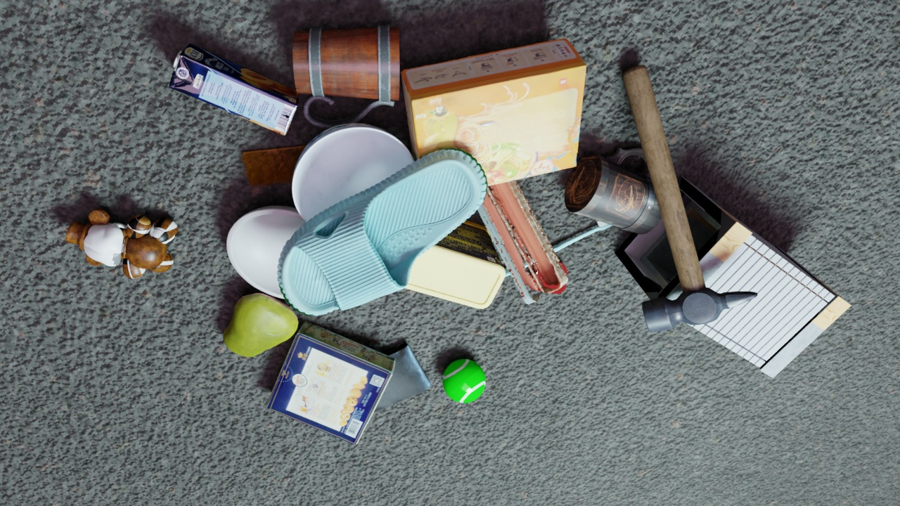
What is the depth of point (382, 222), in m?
0.688
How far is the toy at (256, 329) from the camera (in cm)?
87.6
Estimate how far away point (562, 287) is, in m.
0.920
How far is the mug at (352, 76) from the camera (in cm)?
72.1
